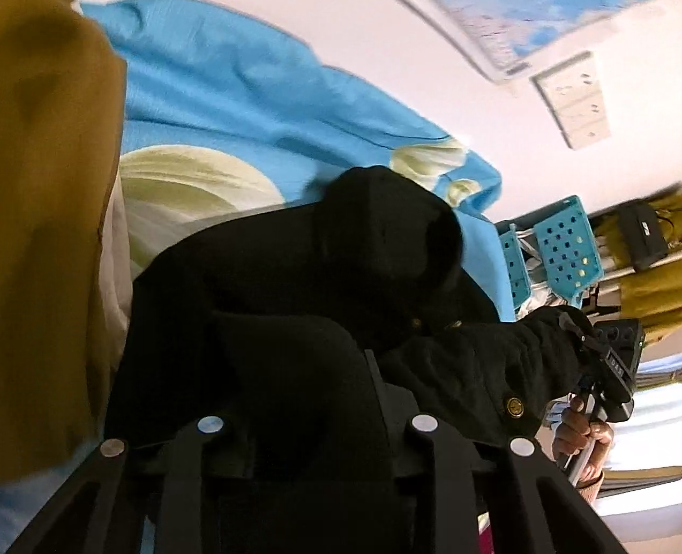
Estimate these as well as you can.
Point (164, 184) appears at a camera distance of 0.168 m.
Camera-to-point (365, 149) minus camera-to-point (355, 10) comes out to 0.156 m.
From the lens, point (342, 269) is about 0.219 m away.
